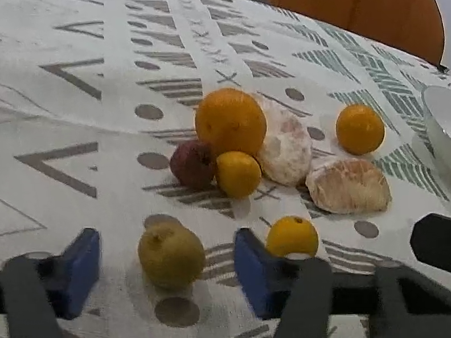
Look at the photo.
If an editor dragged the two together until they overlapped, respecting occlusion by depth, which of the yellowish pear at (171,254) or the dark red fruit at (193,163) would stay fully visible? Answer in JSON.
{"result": "the yellowish pear"}
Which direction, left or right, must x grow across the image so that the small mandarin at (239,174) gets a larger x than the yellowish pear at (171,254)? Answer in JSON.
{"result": "right"}
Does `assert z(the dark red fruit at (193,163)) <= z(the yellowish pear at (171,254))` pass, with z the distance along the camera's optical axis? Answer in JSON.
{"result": "no"}
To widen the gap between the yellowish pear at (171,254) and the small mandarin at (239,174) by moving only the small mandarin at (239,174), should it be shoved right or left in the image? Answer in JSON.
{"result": "right"}
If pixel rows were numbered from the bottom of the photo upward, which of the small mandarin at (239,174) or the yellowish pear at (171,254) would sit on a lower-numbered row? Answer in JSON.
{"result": "the yellowish pear"}
